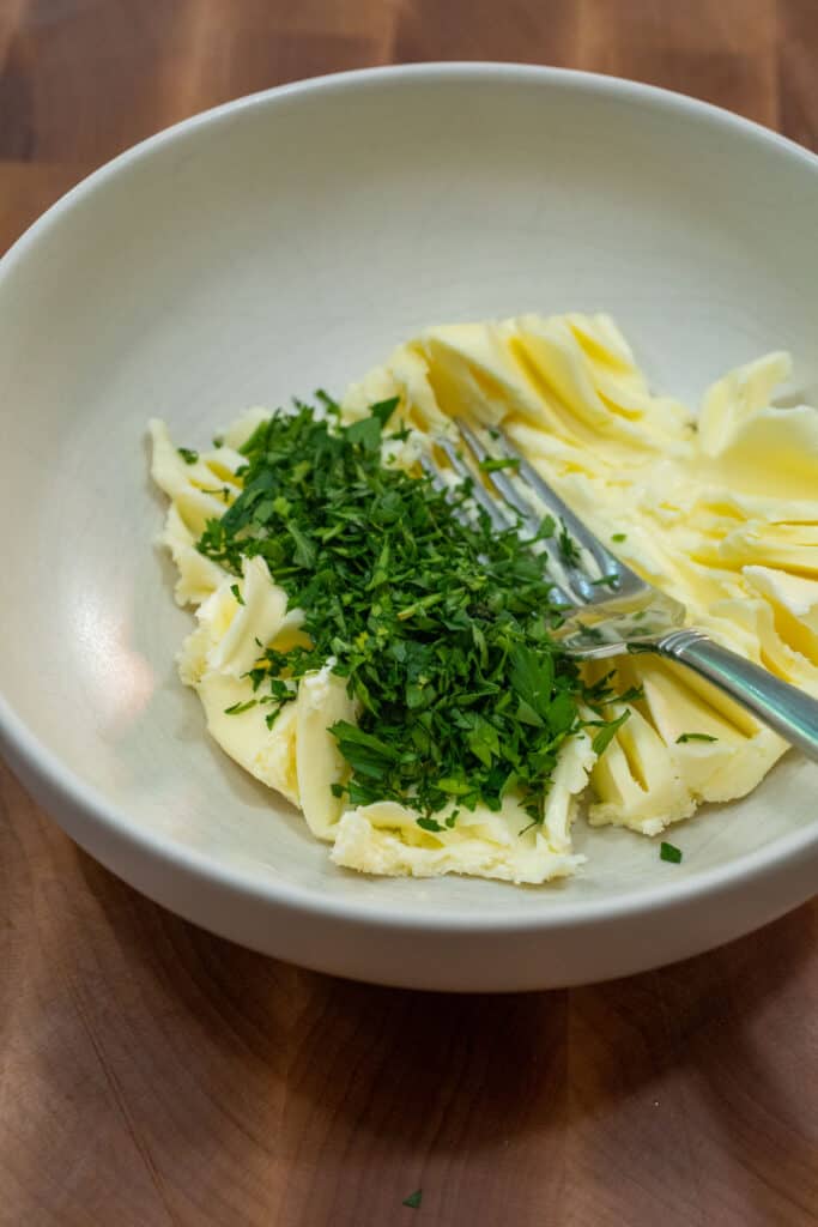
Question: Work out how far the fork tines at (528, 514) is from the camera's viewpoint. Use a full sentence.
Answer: The camera is separated from the fork tines at (528, 514) by 36.0 cm.

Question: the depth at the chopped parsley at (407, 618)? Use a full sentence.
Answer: The camera sees the chopped parsley at (407, 618) at a depth of 32.5 cm.

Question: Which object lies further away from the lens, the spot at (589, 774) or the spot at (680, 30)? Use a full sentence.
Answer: Of the spot at (589, 774) and the spot at (680, 30), the camera is farther from the spot at (680, 30).

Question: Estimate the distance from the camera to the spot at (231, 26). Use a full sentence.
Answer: Seen from the camera, the spot at (231, 26) lies at a depth of 47.0 cm.

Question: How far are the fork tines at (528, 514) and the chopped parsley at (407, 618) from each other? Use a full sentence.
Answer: The fork tines at (528, 514) and the chopped parsley at (407, 618) sit about 4.6 cm from each other.

